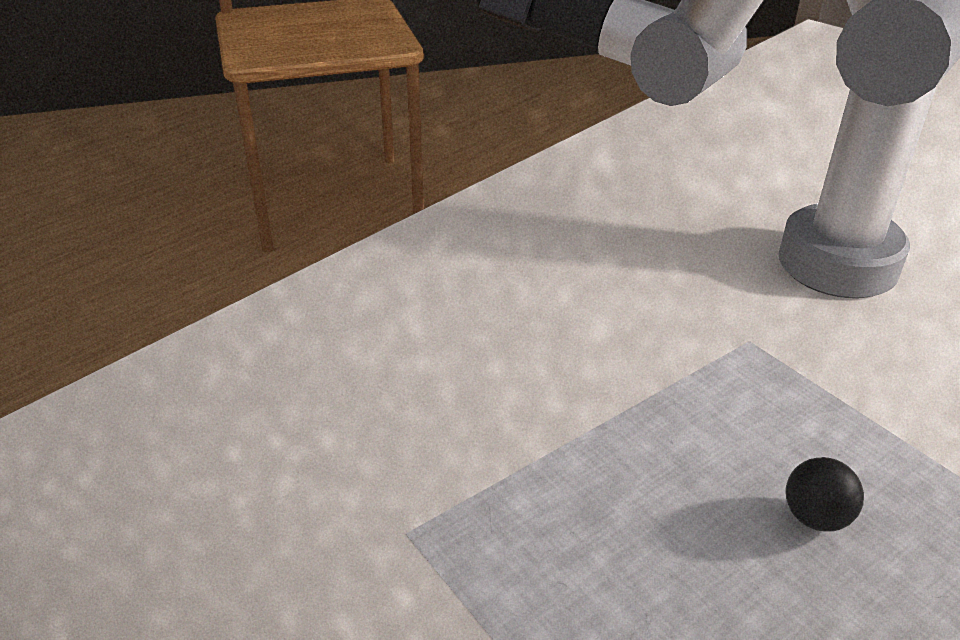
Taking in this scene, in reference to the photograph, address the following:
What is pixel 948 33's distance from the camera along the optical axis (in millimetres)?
527

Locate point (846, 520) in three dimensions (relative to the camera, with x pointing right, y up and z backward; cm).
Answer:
(19.3, -10.6, -46.0)

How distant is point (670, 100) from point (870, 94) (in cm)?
17.6

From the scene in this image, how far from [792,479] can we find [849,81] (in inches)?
10.80

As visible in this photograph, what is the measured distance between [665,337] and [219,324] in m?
0.318

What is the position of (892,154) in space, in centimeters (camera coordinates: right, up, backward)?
(28.3, 11.4, -59.8)

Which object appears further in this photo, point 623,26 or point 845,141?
point 623,26

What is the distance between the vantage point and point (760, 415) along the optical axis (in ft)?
1.813

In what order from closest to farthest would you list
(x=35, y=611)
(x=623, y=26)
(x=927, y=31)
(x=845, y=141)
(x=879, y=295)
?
(x=35, y=611) < (x=927, y=31) < (x=845, y=141) < (x=879, y=295) < (x=623, y=26)

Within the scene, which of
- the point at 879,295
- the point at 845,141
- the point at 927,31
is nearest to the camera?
the point at 927,31

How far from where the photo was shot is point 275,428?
1.776 feet

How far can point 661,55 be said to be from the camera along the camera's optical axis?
0.697 m

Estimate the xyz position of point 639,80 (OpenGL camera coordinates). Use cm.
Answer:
(13.2, 19.8, -72.0)

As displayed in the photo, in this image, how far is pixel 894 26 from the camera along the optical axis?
1.779 feet

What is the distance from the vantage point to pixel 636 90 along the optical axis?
292.2cm

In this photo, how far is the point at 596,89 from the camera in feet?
9.602

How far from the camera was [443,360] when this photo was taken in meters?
0.594

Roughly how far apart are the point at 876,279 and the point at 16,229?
215.0cm

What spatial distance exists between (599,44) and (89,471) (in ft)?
1.665

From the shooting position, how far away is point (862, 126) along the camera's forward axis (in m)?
0.595

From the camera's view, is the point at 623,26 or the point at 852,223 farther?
the point at 623,26

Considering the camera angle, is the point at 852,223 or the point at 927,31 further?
the point at 852,223

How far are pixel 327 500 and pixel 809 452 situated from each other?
28.9cm
